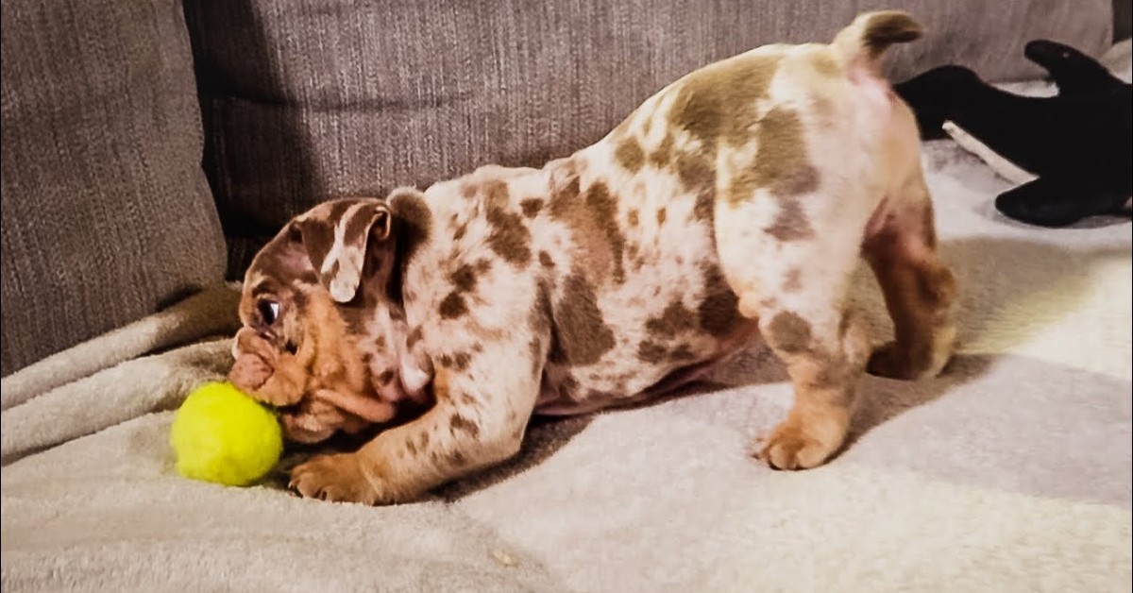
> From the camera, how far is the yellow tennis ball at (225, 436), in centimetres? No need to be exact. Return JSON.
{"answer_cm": 95}
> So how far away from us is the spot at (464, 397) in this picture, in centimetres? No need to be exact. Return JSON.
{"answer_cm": 99}
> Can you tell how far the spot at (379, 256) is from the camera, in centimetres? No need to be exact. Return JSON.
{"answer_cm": 100}
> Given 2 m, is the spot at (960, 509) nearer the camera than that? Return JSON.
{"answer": true}
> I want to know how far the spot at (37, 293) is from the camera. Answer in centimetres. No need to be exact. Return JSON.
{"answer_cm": 91}
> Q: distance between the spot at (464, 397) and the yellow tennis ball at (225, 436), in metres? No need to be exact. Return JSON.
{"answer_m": 0.14}
